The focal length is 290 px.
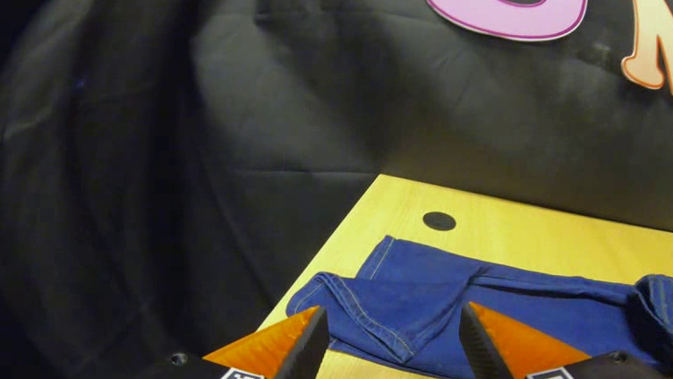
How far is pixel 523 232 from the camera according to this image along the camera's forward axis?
38.0 cm

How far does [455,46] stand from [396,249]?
353 mm

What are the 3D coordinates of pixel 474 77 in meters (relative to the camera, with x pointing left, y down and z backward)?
(-0.204, -0.200, -0.373)

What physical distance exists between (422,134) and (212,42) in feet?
1.57

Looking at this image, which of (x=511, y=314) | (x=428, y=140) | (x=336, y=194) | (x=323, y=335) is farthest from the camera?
(x=336, y=194)

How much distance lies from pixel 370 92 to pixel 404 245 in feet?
0.96

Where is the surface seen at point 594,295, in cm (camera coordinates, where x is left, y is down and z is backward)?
(-31.0, 15.5, -22.3)

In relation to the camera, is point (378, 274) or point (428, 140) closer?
point (378, 274)

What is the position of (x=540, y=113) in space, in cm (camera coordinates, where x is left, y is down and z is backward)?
(-31.3, -14.1, -35.2)

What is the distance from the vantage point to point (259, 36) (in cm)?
47.0

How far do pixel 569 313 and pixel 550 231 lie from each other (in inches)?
7.92

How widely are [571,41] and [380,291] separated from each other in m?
0.48

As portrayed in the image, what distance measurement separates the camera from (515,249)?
34.5 cm

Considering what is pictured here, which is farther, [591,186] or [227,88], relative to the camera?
[227,88]

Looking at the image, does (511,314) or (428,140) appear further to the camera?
(428,140)

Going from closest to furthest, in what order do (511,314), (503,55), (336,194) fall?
(511,314), (503,55), (336,194)

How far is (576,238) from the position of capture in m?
0.35

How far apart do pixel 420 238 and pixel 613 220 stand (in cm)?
42.8

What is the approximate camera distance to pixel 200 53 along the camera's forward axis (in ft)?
1.62

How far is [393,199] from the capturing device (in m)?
0.48

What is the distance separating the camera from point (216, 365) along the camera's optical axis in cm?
7.5

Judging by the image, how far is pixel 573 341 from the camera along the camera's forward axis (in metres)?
0.18

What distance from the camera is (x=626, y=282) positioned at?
235 mm
